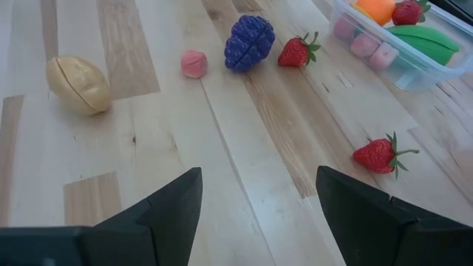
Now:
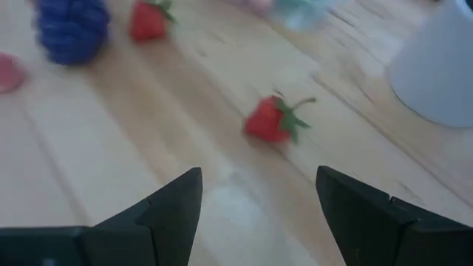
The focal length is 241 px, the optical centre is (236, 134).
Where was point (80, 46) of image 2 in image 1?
[251, 62]
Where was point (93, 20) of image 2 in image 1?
[266, 46]
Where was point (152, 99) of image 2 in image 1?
[288, 113]
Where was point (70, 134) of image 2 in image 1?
[232, 120]
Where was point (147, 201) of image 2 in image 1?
on the gripper
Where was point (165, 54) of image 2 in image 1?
[300, 81]
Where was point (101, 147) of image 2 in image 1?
[252, 136]
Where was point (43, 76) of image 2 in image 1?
[216, 74]
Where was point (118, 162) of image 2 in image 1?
[262, 150]
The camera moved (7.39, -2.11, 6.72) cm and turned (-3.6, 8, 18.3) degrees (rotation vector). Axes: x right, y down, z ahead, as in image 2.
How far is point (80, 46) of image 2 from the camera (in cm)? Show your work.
Match in image 1: (251, 62)
Lens distortion: small
Corrected for the turn = (251, 62) rotated by (3.6, -8, -18.3) degrees = (191, 49)
Parallax in x = 191 - 80 = 111 px
Pixels from centre = 191 - 236 = -45 px
Depth = (focal length * move right - pixels from centre * move ahead) / parallax = (241 * 7.39 - (-45) * 6.72) / 111 = (1780.99 - (-302.4)) / 111 = 2083.39 / 111 = 18.8 cm
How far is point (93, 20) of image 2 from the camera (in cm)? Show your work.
Match in image 1: (266, 46)
Lens distortion: small
Corrected for the turn = (266, 46) rotated by (3.6, -8, -18.3) degrees = (201, 29)
Parallax in x = 201 - 93 = 108 px
Pixels from centre = 201 - 236 = -35 px
Depth = (focal length * move right - pixels from centre * move ahead) / parallax = (241 * 7.39 - (-35) * 6.72) / 108 = (1780.99 - (-235.2)) / 108 = 2016.19 / 108 = 18.7 cm
